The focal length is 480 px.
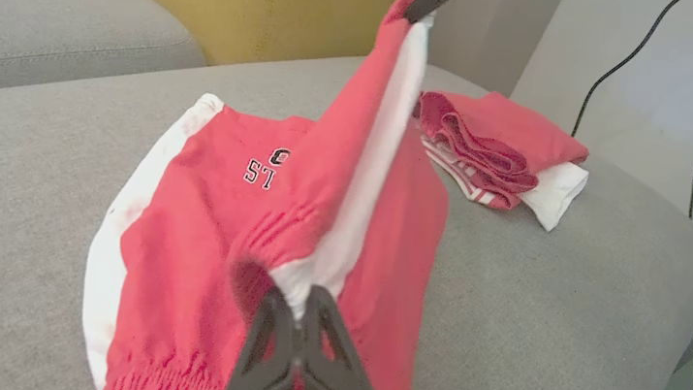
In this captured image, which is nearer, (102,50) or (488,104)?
(488,104)

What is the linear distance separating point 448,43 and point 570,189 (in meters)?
0.44

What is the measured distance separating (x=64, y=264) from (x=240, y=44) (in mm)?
545

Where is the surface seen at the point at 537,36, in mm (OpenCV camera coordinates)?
(357, -295, 978)

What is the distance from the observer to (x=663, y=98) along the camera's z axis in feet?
2.90

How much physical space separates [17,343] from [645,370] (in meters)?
0.39

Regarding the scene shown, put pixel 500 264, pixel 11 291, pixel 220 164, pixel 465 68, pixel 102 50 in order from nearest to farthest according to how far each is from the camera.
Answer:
pixel 11 291
pixel 220 164
pixel 500 264
pixel 102 50
pixel 465 68

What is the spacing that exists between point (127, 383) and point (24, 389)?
57mm

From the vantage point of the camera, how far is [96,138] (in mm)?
321

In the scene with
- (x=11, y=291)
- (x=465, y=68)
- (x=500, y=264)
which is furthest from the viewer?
(x=465, y=68)

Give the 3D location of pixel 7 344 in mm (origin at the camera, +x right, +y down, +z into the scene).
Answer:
(-146, 63, 182)

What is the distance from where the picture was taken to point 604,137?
0.96m

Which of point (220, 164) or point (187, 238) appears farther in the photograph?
point (220, 164)

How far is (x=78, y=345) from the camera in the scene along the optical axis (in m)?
0.19

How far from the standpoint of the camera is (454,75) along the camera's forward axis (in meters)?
0.77

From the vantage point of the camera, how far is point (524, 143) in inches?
18.19

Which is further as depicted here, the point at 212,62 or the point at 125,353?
the point at 212,62

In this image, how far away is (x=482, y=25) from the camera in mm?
807

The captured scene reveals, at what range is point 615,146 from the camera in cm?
94.7

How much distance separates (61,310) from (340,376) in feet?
0.61

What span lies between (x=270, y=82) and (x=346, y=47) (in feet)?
1.13

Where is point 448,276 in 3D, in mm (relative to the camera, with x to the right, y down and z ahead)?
(67, 55, 319)

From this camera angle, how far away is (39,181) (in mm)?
268
